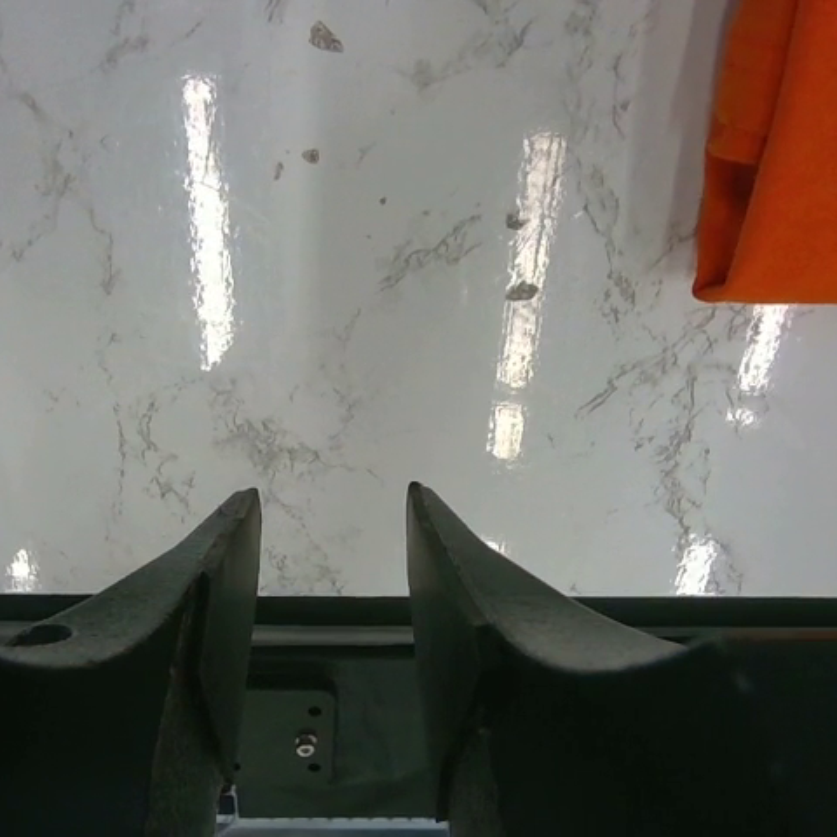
In gripper-forward terms, how far away is the orange cloth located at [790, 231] from the tips? Tell me briefly.

Estimated 9.0 cm.

What lateral correction lines the TCP up with the orange cloth? Tell me briefly.

About 13.6 cm right, I think.

